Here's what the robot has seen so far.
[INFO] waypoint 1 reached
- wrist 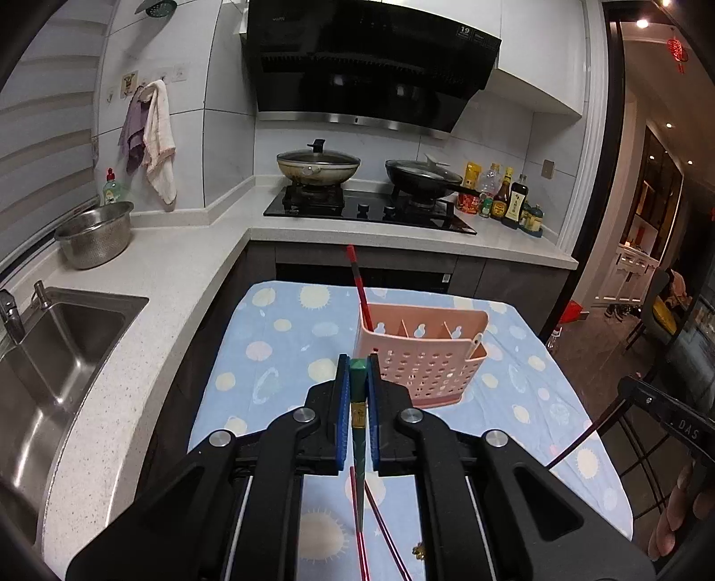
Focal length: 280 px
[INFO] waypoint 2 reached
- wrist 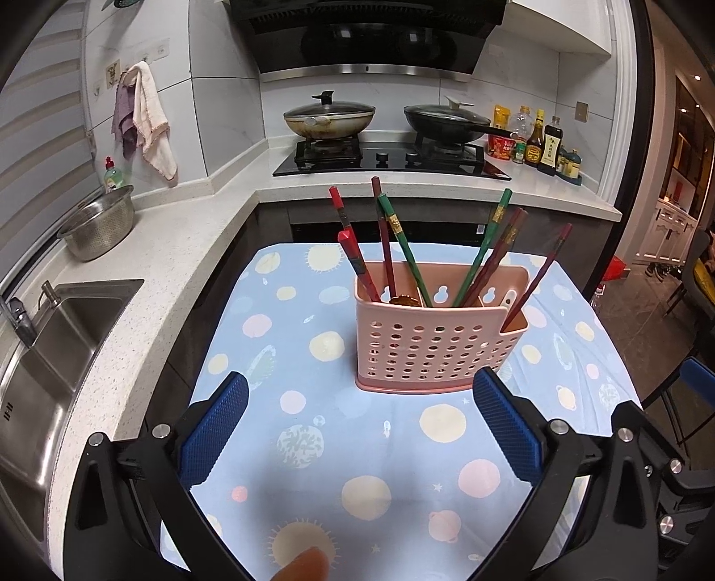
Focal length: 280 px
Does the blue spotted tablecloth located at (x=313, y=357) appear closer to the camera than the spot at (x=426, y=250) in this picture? yes
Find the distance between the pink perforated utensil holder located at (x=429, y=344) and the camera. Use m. 0.249m or so.
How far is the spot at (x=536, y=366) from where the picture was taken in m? It's about 0.322m away.
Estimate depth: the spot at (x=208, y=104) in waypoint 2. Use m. The depth is 0.562m.
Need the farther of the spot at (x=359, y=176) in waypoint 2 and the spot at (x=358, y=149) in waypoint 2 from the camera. The spot at (x=358, y=149) in waypoint 2 is more distant.
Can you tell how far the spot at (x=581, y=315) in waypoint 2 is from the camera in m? Around 0.391m.
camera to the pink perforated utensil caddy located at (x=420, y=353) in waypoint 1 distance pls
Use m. Around 0.318m.
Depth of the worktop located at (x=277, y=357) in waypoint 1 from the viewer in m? That's 0.427m.
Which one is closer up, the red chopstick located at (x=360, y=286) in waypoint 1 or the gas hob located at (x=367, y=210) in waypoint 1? The red chopstick sits closer.
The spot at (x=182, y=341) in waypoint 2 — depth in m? I'd say 0.374m.
